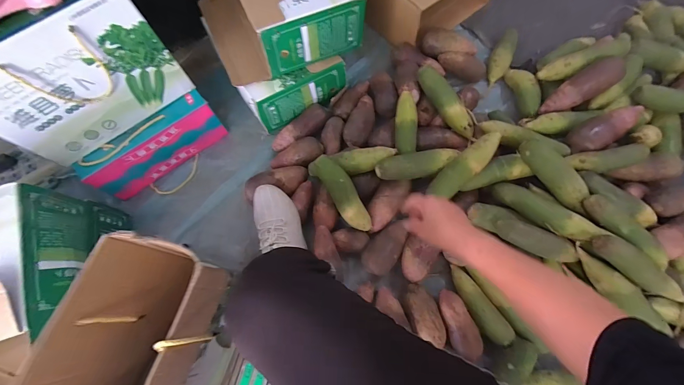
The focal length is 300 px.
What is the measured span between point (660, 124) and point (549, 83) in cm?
28.5

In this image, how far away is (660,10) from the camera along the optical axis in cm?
88.6

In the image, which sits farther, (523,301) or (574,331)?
(523,301)

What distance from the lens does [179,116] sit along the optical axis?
0.750m

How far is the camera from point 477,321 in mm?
639

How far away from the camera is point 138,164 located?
2.506ft

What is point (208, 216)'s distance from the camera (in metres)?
0.772

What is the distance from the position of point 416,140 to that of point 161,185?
700mm

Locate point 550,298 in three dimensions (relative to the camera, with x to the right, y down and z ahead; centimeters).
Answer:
(20.2, 10.3, 28.9)

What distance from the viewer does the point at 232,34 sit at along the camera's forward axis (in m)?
0.831

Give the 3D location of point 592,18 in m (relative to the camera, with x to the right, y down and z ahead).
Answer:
(0.797, -0.553, 0.945)

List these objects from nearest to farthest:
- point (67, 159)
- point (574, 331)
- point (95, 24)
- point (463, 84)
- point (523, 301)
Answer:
1. point (574, 331)
2. point (523, 301)
3. point (95, 24)
4. point (67, 159)
5. point (463, 84)

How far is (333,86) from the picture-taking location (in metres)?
0.828

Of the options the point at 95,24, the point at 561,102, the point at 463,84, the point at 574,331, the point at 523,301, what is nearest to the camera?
the point at 574,331

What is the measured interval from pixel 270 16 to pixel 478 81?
61.6 cm

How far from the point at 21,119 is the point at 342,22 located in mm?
691

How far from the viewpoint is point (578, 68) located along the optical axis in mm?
766

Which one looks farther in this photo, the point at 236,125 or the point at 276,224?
the point at 236,125

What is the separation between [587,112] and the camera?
0.757 meters

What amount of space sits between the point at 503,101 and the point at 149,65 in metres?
0.918

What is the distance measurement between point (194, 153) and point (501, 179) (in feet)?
2.652

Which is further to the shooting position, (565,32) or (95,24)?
(565,32)

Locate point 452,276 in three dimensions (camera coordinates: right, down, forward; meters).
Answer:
(0.255, 0.194, 0.690)
